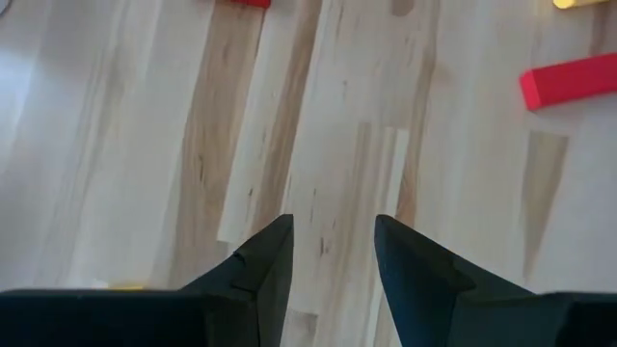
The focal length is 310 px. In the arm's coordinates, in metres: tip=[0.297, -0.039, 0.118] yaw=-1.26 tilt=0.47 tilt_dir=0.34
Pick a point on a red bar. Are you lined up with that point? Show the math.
Red bar: at (581, 78)
Going straight down, the gripper lands at: (327, 222)
Offset right in the image ≈ 0.192 m
Offset up in the image ≈ 0.105 m
Image right, in the arm's axes = (cos(yaw), sin(yaw)) = (cos(-1.26), sin(-1.26)) = (0.306, -0.952)
Image up, in the arm's axes = (-sin(yaw), cos(yaw)) = (0.952, 0.306)
Move = offset right × image right + offset up × image up = 0.192 × (0.306, -0.952) + 0.105 × (0.952, 0.306) = (0.159, -0.151) m
New position = tip + move = (0.297, -0.039) + (0.159, -0.151) = (0.456, -0.190) m
Length of the move = √(0.159² + (-0.151)²) = 0.219 m
Lined up (within 0.02 m)? 0.219 ≥ 0.02, so no
